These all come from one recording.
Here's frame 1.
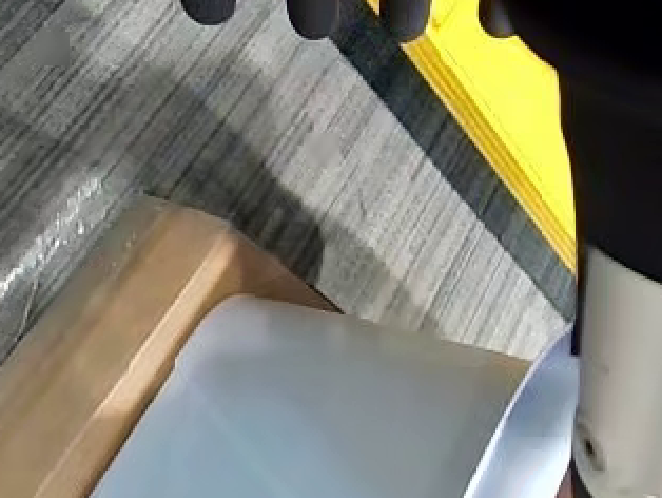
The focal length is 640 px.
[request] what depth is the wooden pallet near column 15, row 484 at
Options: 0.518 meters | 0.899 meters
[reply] 0.518 meters
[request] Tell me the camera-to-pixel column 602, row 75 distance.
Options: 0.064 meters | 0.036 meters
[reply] 0.064 meters
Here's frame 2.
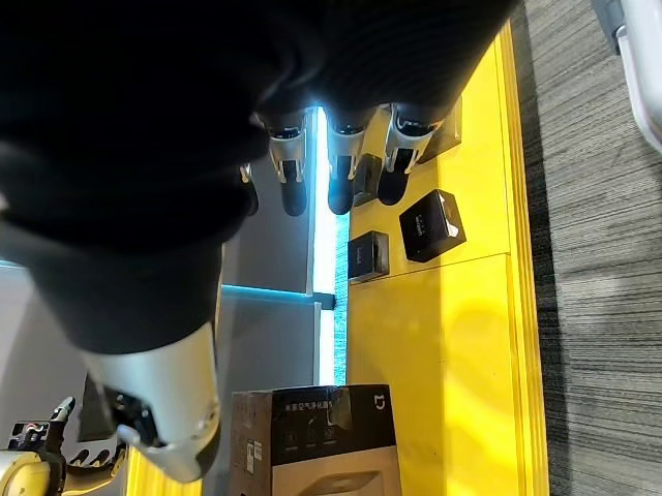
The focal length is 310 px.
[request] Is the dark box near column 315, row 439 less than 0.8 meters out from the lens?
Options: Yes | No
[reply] Yes
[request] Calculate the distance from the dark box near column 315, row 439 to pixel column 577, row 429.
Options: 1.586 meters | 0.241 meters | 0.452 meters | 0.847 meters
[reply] 0.452 meters
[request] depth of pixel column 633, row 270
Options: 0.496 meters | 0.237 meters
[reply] 0.496 meters
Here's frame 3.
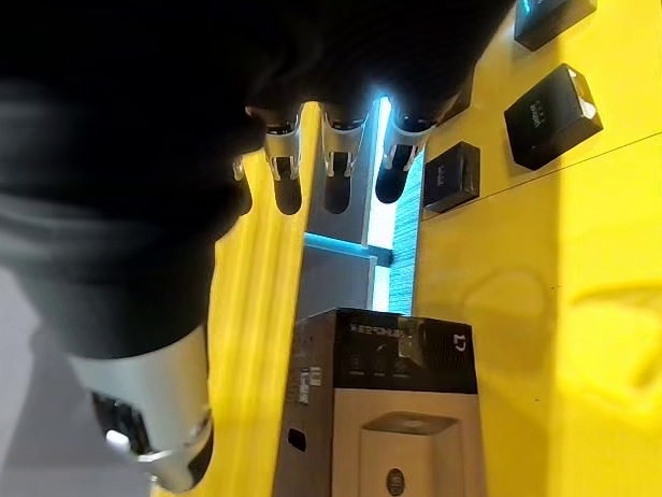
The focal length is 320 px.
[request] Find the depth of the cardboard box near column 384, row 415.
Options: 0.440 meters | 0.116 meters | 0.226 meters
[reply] 0.440 meters
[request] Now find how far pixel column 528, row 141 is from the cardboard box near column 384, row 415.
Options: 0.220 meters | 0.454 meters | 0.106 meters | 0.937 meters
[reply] 0.454 meters
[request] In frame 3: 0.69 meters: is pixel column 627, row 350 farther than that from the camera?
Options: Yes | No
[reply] No
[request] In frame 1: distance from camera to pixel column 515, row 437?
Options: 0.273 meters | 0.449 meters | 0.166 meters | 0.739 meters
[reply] 0.273 meters
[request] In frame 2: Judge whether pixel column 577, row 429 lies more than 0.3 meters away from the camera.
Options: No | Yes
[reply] Yes
